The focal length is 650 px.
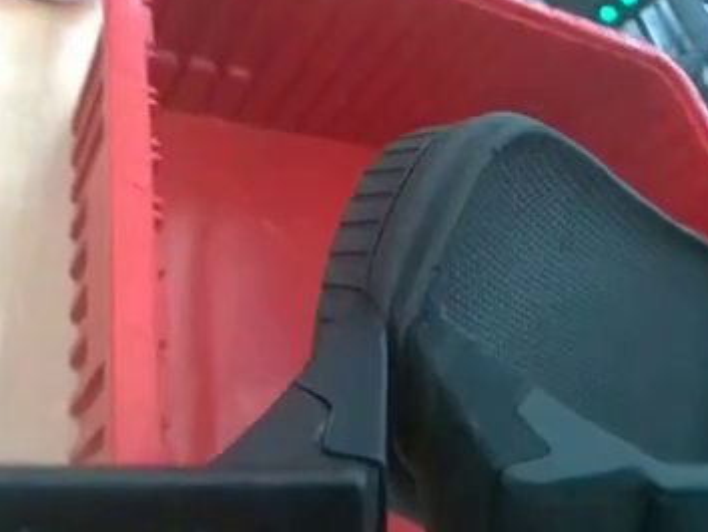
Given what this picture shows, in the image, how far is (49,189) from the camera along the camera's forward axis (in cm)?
46.7

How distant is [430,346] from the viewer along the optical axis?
0.088 meters

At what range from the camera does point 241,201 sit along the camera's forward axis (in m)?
0.556

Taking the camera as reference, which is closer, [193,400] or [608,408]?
[608,408]

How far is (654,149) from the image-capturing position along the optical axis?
666 mm

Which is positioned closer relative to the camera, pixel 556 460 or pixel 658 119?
pixel 556 460

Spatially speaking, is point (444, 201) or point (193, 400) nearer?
point (444, 201)

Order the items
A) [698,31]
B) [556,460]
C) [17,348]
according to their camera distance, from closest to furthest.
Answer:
[556,460] → [17,348] → [698,31]

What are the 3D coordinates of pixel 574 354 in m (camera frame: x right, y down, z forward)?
(0.061, 0.024, 0.186)

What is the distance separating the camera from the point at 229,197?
551 mm

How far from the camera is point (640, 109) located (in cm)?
67.4

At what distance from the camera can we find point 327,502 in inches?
1.42

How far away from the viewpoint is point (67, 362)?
425mm

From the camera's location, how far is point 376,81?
57.1cm

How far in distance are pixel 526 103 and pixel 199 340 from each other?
0.393 meters

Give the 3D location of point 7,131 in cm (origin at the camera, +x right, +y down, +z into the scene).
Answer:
(-26.0, -10.0, 46.6)

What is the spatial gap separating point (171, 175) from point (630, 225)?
0.407 metres

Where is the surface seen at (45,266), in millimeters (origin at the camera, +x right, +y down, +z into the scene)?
(-216, 0, 442)

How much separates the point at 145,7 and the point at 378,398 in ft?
1.011

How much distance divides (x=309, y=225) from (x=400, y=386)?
0.506 metres

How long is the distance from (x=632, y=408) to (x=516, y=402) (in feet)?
0.470

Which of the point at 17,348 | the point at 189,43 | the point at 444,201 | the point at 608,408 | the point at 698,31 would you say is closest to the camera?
the point at 444,201

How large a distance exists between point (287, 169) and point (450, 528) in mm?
548
